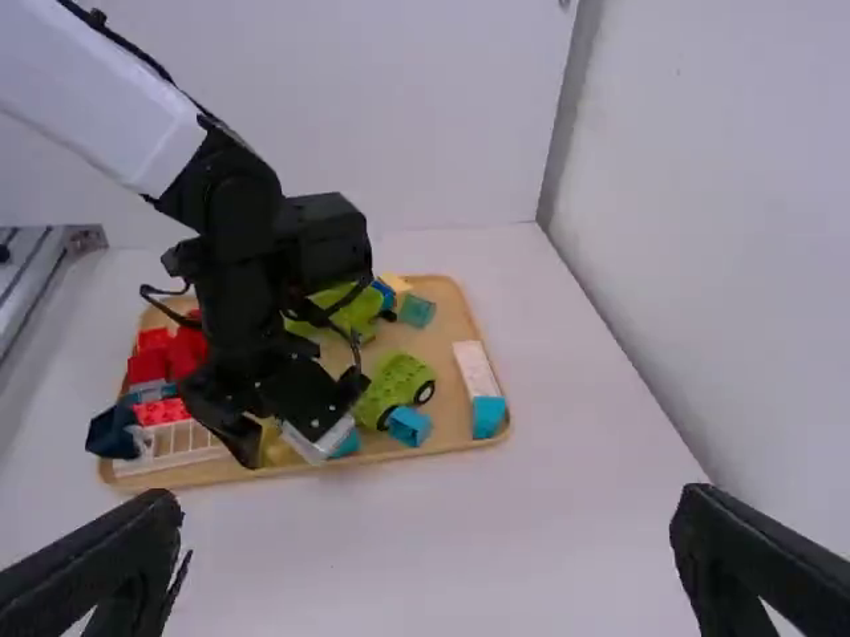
Increasing the gripper's distance from the teal block located at (488, 408) requires a lateral move to the left.
To line up with the green vehicle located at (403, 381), the gripper should sidestep left.
As viewed by the camera, the wooden tray located at (449, 408) sits, relative to the gripper fingers, on the right.
